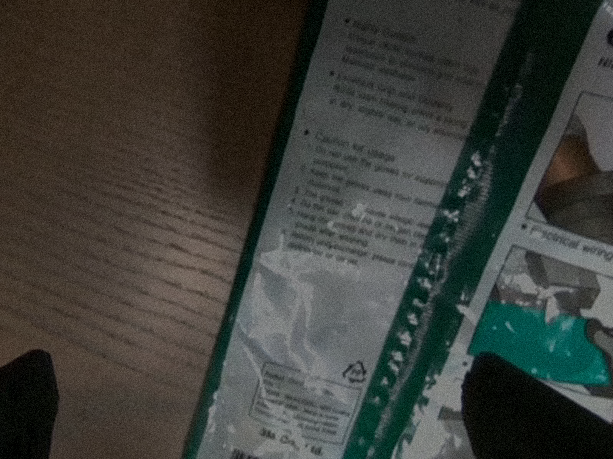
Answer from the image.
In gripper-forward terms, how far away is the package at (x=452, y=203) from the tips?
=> 6.6cm
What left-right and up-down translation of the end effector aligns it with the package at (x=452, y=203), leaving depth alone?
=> right: 6.0cm / up: 0.6cm
